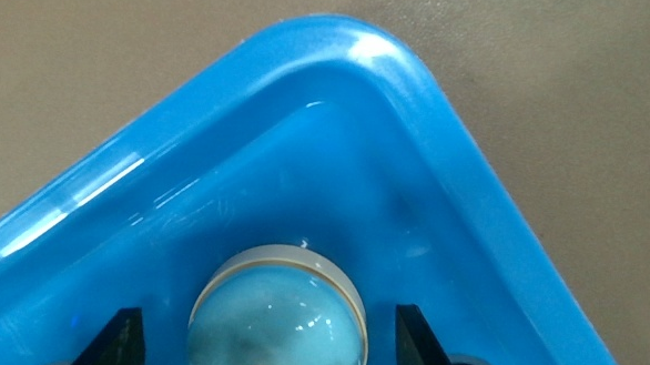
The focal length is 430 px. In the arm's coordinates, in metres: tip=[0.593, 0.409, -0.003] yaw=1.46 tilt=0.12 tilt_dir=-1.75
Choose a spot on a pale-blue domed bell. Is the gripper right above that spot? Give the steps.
Pale-blue domed bell: pixel (285, 362)
Where the gripper would land: (269, 314)
Offset right in the image ≈ 0.011 m
Offset up in the image ≈ 0.005 m, ignoring height (the point only appears below the landing spot because of the viewpoint)
Image right, in the arm's axes = (cos(yaw), sin(yaw)) = (cos(1.46), sin(1.46)) = (0.111, 0.994)
Image up, in the arm's axes = (-sin(yaw), cos(yaw)) = (-0.994, 0.111)
Move = offset right × image right + offset up × image up = 0.011 × (0.111, 0.994) + 0.005 × (-0.994, 0.111) = (-0.004, 0.011) m
New position = tip + move = (0.593, 0.409) + (-0.004, 0.011) = (0.589, 0.420) m
Distance to move = √((-0.004)² + 0.011²) = 0.012 m
Lined up (within 0.02 m)? 0.012 < 0.02, so yes
